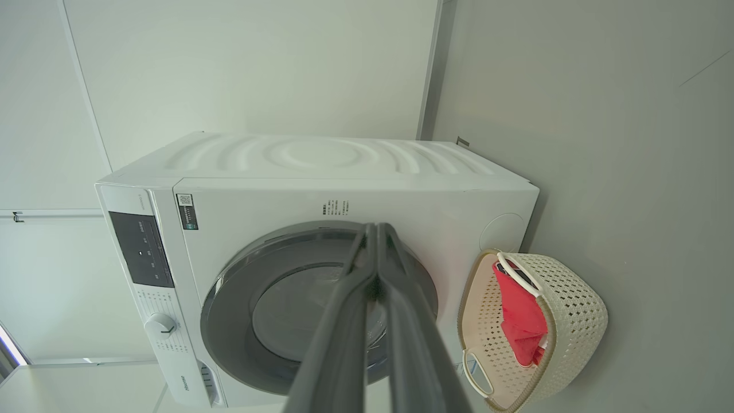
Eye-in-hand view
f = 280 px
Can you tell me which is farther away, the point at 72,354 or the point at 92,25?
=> The farther one is the point at 72,354.
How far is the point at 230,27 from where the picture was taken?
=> About 79.7cm.
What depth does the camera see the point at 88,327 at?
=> That's 113.2cm.
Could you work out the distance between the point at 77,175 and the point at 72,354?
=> About 87.1cm.
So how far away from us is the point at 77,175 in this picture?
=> About 88.3cm.
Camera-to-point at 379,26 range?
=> About 84.5cm.
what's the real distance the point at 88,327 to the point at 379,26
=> It comes to 162.4cm.
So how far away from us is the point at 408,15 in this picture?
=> 84.1cm.
